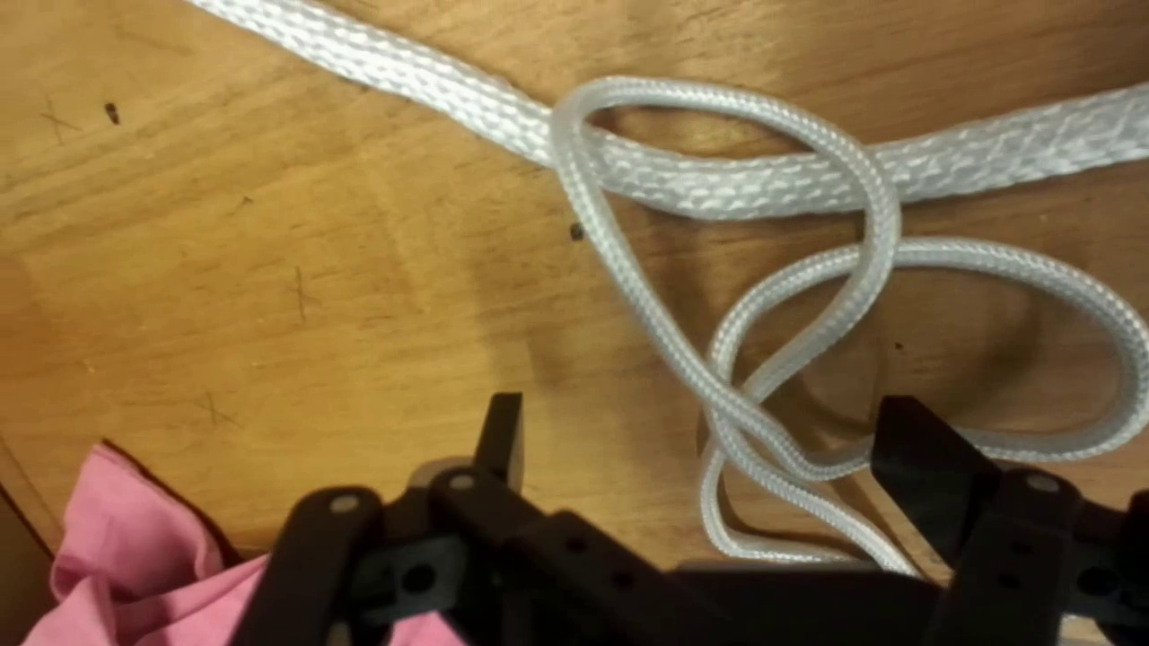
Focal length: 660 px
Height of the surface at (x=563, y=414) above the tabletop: 0.00 meters
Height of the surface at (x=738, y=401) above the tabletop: 0.02 meters
